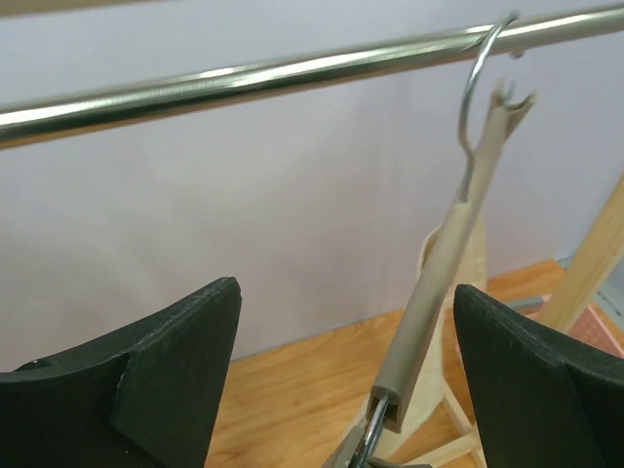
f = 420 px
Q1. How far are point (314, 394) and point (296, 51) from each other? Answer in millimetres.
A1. 469 mm

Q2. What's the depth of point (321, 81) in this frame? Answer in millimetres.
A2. 123 mm

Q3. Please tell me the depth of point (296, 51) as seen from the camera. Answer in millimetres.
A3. 367 mm

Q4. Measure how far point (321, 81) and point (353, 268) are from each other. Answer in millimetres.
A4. 490 mm

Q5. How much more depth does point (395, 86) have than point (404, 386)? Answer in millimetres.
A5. 294 mm

